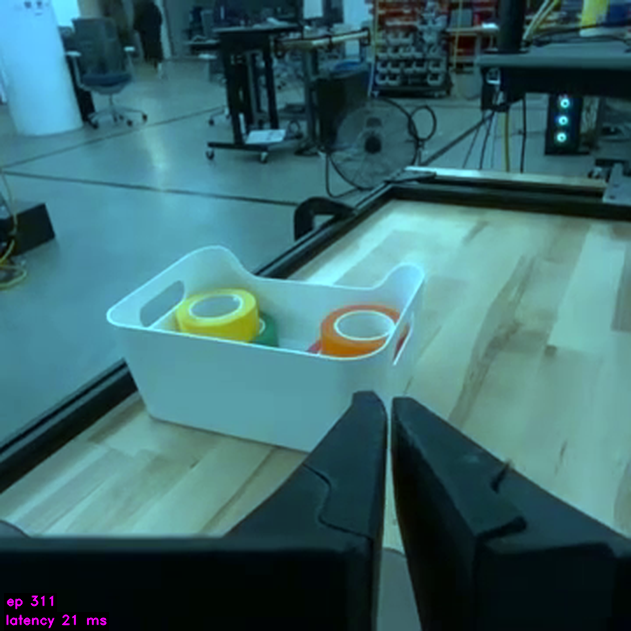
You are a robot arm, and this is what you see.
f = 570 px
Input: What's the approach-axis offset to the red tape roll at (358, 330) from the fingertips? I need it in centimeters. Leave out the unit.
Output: 28.3
